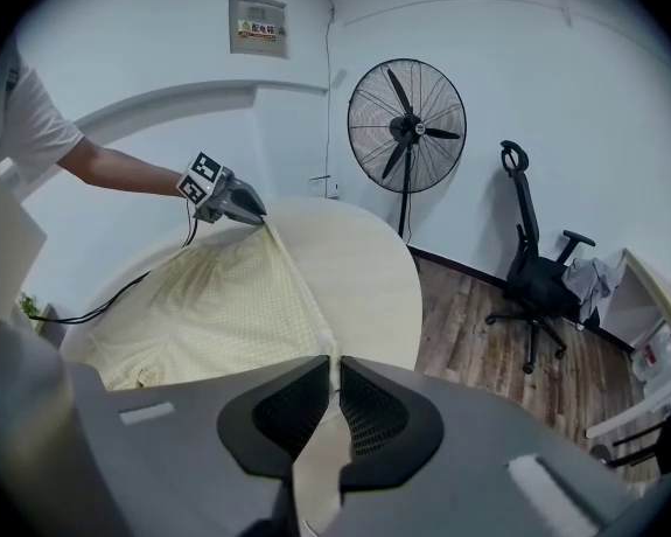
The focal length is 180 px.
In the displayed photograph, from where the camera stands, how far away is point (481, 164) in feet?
2.870

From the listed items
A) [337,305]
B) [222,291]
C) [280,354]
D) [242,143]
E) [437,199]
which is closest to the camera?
[280,354]

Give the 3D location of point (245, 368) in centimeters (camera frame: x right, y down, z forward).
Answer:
(-9.7, 10.6, 16.2)

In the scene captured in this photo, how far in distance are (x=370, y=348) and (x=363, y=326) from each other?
0.030 meters

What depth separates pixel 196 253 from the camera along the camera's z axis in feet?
1.144

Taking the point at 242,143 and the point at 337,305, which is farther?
the point at 242,143

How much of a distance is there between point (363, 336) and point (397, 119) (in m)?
1.152

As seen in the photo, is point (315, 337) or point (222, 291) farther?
point (222, 291)

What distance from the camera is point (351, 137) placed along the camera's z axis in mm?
774

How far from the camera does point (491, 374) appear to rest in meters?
0.680

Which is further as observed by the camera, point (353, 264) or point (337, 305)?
point (353, 264)

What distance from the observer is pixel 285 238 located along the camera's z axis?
1.280 feet

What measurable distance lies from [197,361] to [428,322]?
1150 mm

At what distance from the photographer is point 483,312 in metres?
1.002

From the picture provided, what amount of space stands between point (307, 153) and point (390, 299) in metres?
1.519

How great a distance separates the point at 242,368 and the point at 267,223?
1.016 feet

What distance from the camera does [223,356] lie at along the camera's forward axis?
172 millimetres

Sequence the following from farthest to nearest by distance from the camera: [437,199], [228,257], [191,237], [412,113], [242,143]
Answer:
1. [437,199]
2. [242,143]
3. [412,113]
4. [191,237]
5. [228,257]

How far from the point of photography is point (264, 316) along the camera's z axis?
0.217 m

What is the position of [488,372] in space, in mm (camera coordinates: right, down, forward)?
(835, 569, 690)

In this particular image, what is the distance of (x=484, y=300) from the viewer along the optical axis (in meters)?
1.078

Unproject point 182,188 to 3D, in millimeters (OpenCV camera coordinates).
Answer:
(-298, -157, 265)

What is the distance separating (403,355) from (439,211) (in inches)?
55.97
